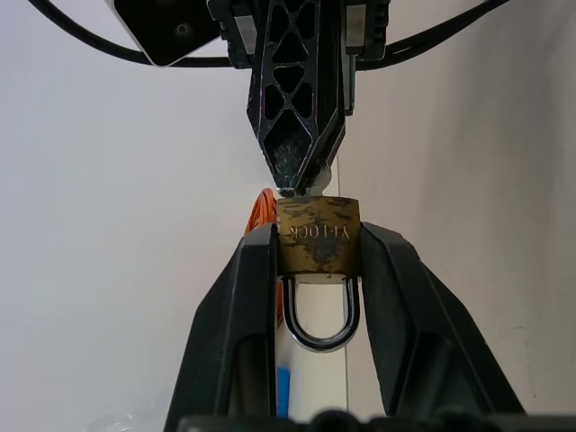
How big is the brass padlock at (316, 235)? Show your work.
Physical size: about 2.1 cm
Edges: (279, 235), (359, 237)
Apparent size = sqrt((359 - 279)^2 + (237 - 235)^2) = 80 px
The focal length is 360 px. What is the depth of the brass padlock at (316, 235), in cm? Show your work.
Depth = focal length * physical size / apparent size = 360 * 2.1 / 80 = 9.4 cm
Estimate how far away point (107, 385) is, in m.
0.57
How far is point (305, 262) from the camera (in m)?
0.09
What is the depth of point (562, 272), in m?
0.15
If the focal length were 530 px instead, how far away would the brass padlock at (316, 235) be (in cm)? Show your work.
Depth = focal length * physical size / apparent size = 530 * 2.1 / 80 = 13.9 cm
